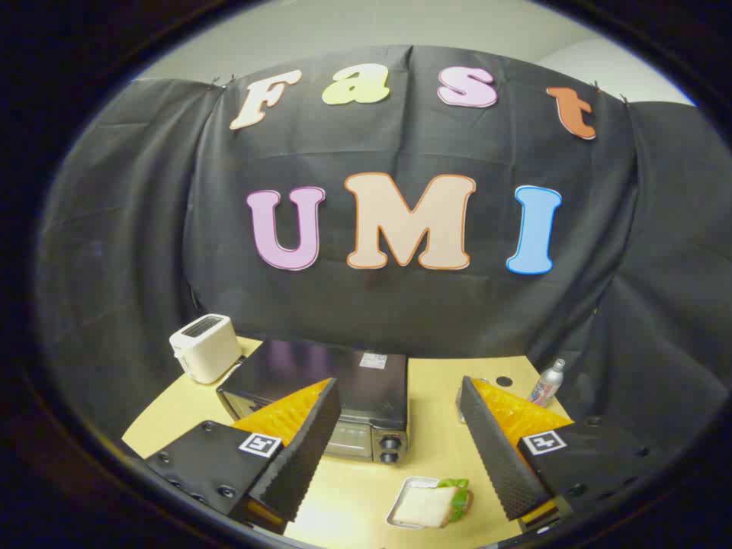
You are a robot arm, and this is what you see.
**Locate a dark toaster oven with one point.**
x=366, y=392

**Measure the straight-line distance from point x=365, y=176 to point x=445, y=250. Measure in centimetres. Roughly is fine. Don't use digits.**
Thirty-three centimetres

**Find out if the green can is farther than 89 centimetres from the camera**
No green can visible

